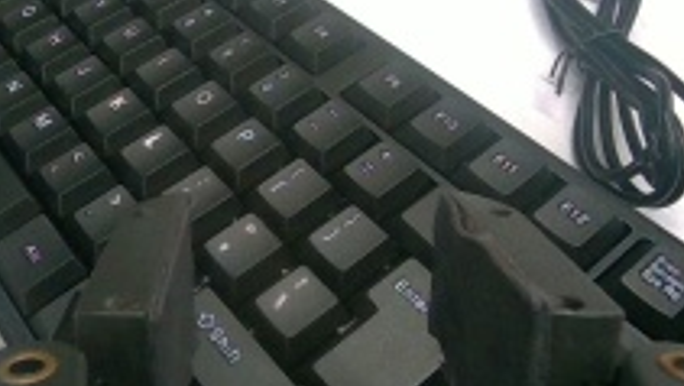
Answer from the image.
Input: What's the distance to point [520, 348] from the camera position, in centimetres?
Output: 8 centimetres
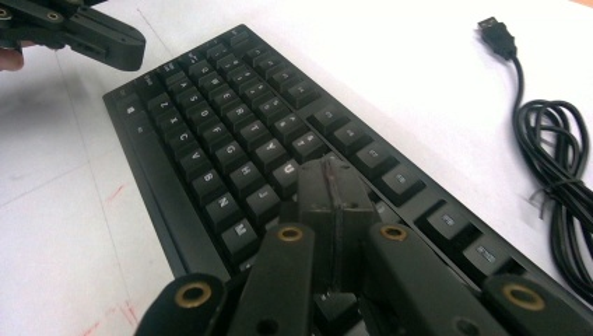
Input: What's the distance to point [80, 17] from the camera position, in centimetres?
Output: 18 centimetres
